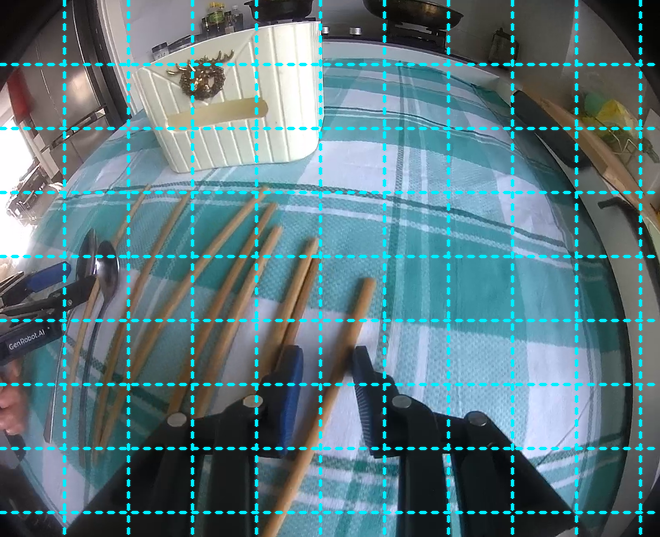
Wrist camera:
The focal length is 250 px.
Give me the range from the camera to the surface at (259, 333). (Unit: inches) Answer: 5.2
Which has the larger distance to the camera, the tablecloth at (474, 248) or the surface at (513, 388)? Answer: tablecloth at (474, 248)
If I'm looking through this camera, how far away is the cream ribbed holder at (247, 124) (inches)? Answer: 6.6
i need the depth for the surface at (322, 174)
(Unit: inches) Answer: 7.6
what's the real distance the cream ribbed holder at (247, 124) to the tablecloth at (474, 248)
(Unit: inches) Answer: 7.8
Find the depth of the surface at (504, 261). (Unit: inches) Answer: 5.9
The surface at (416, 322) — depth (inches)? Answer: 5.2
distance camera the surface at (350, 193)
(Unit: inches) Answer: 7.1
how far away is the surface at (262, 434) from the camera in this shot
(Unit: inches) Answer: 2.5
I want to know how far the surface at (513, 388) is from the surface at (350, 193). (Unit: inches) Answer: 6.8
